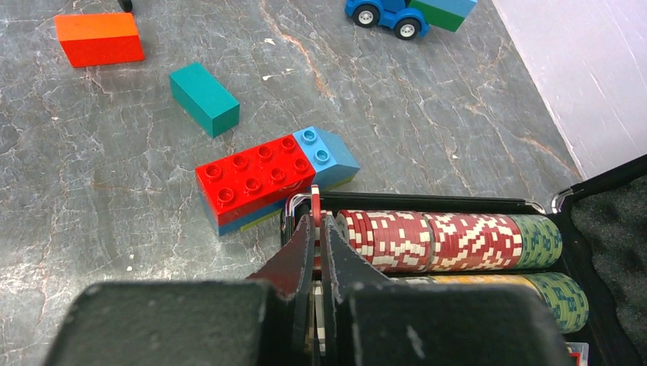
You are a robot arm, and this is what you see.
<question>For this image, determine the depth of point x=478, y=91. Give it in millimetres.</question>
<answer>360 mm</answer>
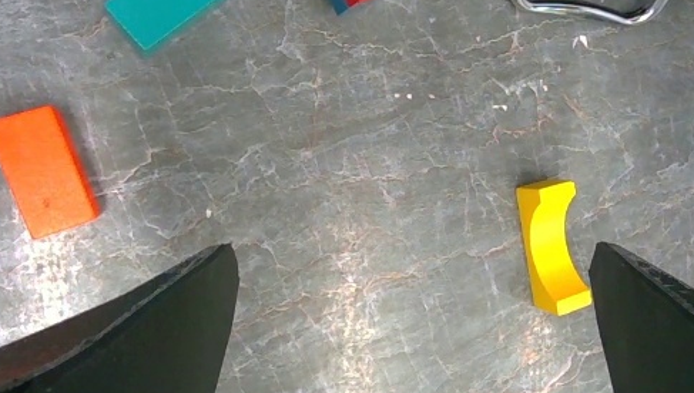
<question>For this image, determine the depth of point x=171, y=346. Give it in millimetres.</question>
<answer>114 mm</answer>
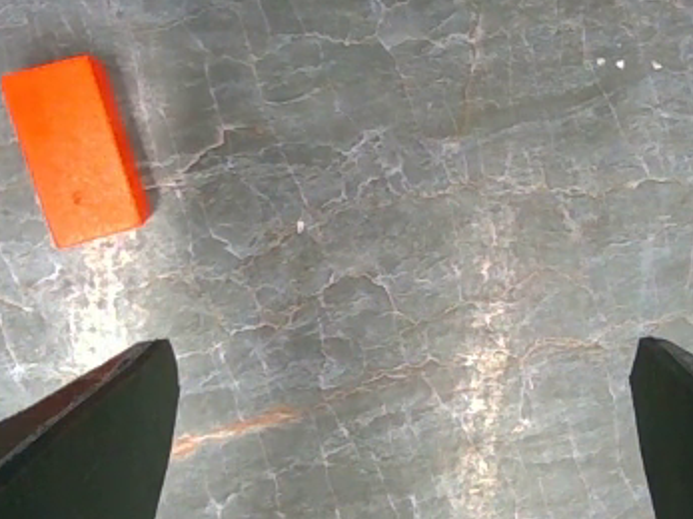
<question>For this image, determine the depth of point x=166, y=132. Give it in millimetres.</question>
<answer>276 mm</answer>
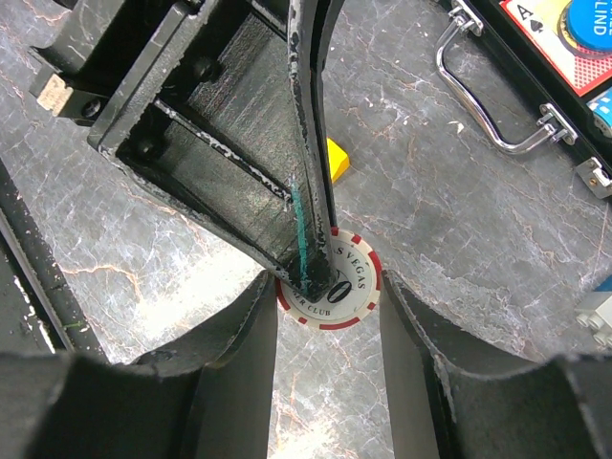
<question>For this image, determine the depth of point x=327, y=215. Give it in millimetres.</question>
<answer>135 mm</answer>
